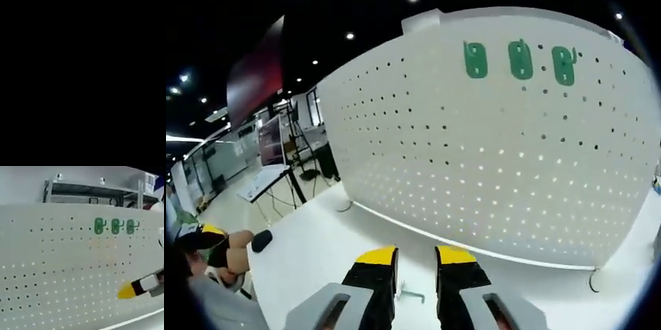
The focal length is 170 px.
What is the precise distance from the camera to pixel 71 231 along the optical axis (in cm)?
43.8

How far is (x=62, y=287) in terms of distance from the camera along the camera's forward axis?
43.6cm

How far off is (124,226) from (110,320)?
29.2cm

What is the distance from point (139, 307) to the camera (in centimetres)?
52.5

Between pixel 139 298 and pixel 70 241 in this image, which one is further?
pixel 139 298

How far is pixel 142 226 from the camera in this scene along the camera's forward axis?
1.669 ft

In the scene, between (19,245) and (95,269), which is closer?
(19,245)

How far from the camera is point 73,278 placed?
44.7 centimetres

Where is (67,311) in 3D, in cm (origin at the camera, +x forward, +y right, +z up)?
(44.3, -4.8, -16.9)

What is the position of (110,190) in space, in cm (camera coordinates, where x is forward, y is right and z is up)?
(267.0, 40.7, 94.8)

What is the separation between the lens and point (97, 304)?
0.47 metres

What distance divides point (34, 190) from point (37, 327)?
8.676 ft

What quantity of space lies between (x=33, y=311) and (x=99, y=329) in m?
0.21

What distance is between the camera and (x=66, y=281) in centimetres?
44.0

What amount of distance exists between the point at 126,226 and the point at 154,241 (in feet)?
0.40

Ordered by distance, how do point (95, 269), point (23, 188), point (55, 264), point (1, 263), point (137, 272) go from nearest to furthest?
point (1, 263) → point (55, 264) → point (95, 269) → point (137, 272) → point (23, 188)

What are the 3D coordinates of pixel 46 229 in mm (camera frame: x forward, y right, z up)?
(417, -90, 45)

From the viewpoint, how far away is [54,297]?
1.412 ft

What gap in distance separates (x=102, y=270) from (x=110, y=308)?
124 millimetres

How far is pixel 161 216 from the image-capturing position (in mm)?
532

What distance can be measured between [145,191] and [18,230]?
2.97 metres

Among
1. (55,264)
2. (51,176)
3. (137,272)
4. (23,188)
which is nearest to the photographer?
(55,264)

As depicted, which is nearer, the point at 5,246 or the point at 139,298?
the point at 5,246
